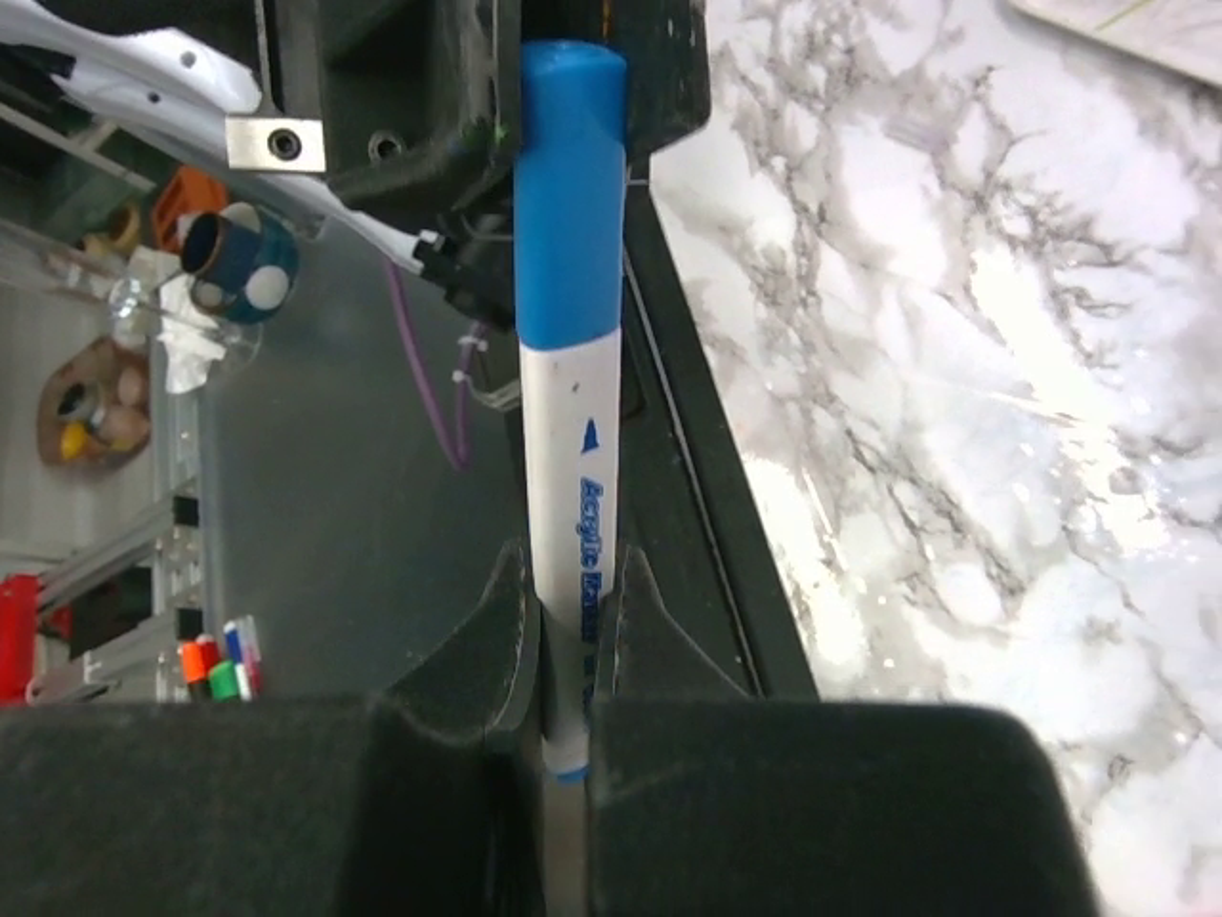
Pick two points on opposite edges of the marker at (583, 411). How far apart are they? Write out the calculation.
Physical size ~ 1.1 cm
Edges: (524, 411), (617, 411)
Apparent size = 617 - 524 = 93 px
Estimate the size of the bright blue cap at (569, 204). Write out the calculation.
Physical size ~ 3.0 cm
Edges: (569, 42), (569, 346)
Apparent size = 346 - 42 = 304 px
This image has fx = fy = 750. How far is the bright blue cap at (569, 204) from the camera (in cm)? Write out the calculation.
Depth = focal length * physical size / apparent size = 750 * 3.0 / 304 = 7.4 cm
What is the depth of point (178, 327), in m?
0.775
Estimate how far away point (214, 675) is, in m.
0.649
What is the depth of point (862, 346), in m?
0.444
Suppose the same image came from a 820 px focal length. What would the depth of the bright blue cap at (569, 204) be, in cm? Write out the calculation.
Depth = focal length * physical size / apparent size = 820 * 3.0 / 304 = 8.1 cm
